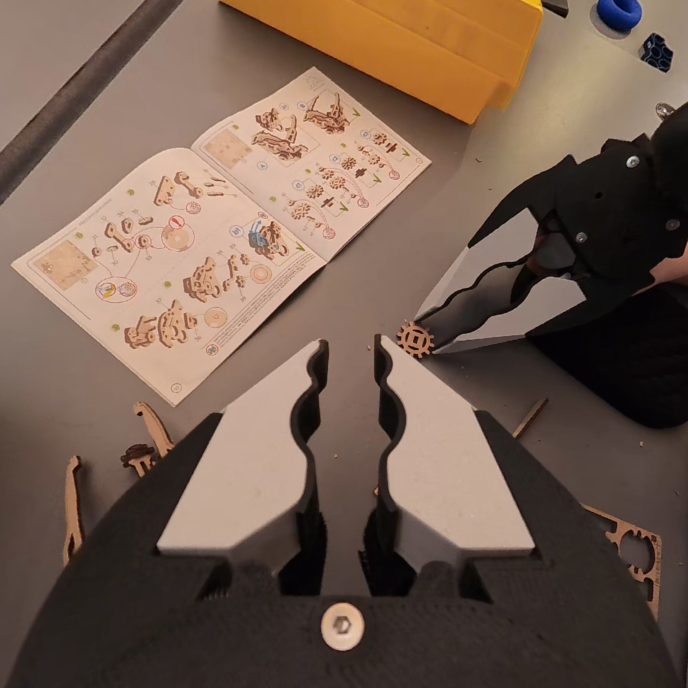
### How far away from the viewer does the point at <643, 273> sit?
20.8 centimeters

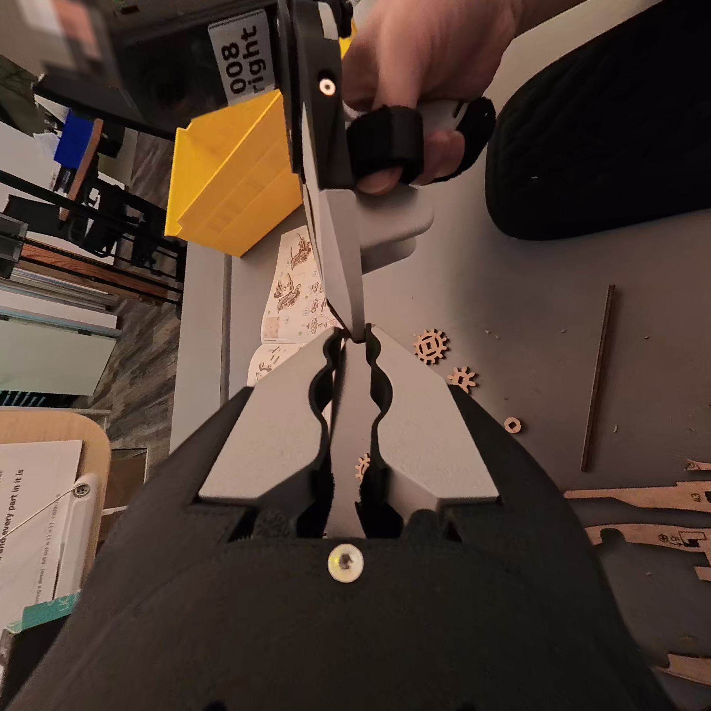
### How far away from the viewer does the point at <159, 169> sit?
388.5 centimeters

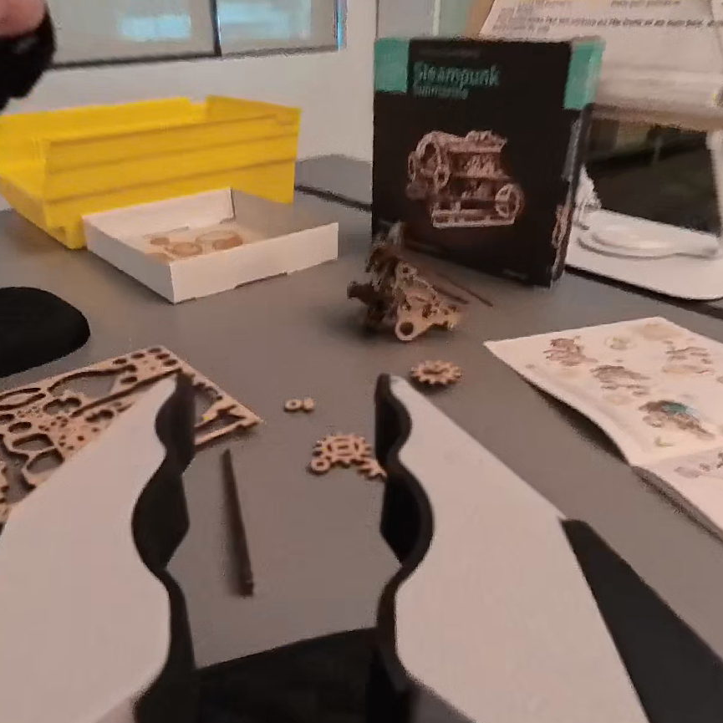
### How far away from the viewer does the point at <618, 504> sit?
31.9 centimeters

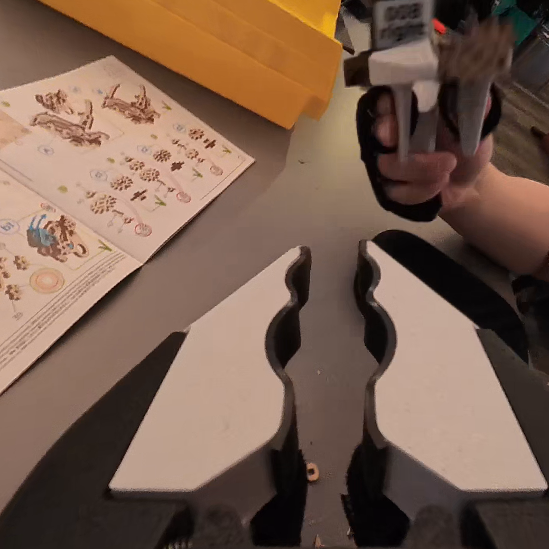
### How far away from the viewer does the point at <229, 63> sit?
38.8 centimeters

